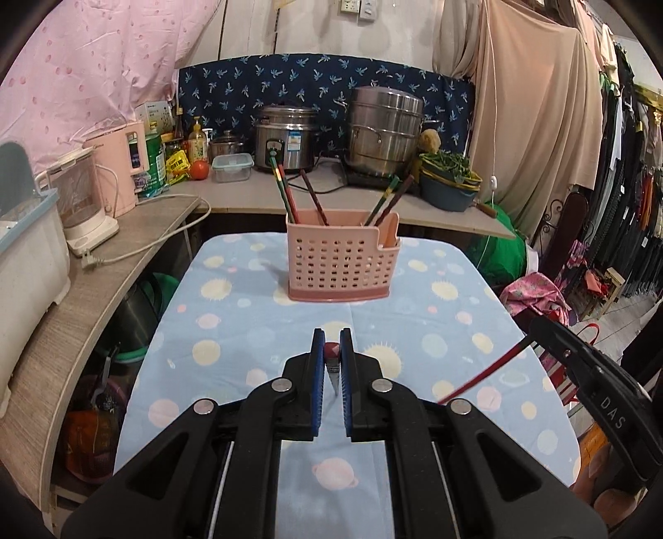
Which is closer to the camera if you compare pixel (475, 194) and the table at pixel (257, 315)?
The table at pixel (257, 315)
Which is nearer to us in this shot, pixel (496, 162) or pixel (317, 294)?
Pixel (317, 294)
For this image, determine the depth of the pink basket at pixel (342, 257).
399 mm
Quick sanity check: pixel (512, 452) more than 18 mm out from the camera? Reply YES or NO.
YES
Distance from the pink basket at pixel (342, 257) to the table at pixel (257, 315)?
169 mm
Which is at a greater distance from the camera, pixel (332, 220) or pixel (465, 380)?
Pixel (332, 220)
